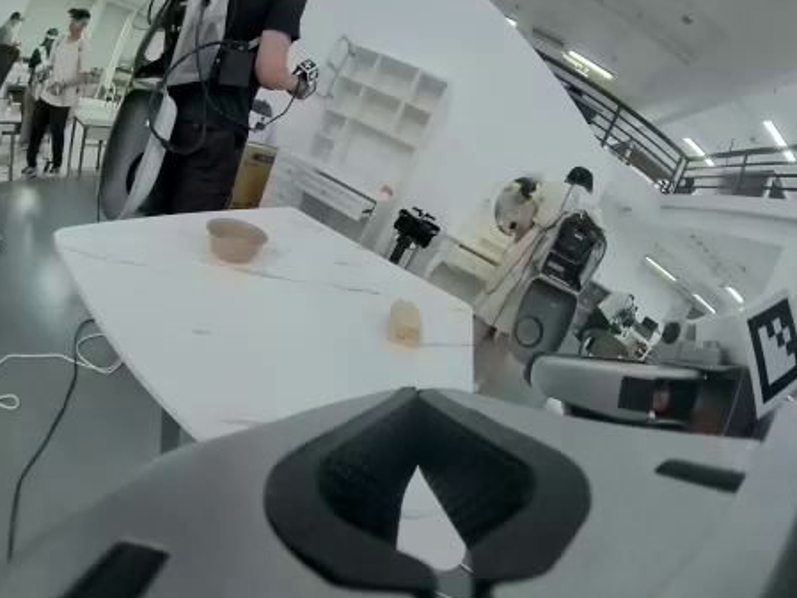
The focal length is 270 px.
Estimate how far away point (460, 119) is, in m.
2.241
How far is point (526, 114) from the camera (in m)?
2.195
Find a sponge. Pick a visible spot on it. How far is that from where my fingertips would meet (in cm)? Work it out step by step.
Where the fingertips would meet: pixel (435, 383), depth ≈ 11.0 cm
Sponge: pixel (403, 325), depth ≈ 47.4 cm
Forward = object depth − fingertip depth = 47.4 − 11.0 = 36.4 cm
Right of the fingertips ≈ -3.2 cm
Down from the fingertips ≈ 6.4 cm
Total distance = √(forward² + right² + down²) = √(36.4² + (-3.2)² + 6.4²) = 37.1 cm
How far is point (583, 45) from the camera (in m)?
4.703
